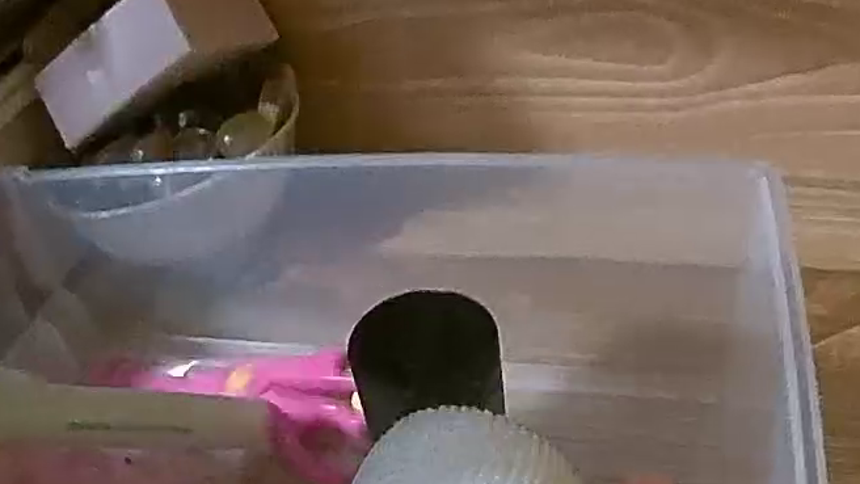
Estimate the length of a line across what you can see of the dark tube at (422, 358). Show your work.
True size ≈ 2.5 cm
Edges: (351, 372), (499, 344)
Apparent size = sqrt((499 - 351)^2 + (372 - 344)^2) = 151 px
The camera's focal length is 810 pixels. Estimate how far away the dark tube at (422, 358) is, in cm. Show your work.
Depth = focal length * true size / apparent size = 810 * 2.5 / 151 = 13.4 cm
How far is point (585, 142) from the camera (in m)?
0.325
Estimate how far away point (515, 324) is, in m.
0.249
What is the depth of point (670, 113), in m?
0.308
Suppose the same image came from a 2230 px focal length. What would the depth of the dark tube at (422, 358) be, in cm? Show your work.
Depth = focal length * true size / apparent size = 2230 * 2.5 / 151 = 36.9 cm
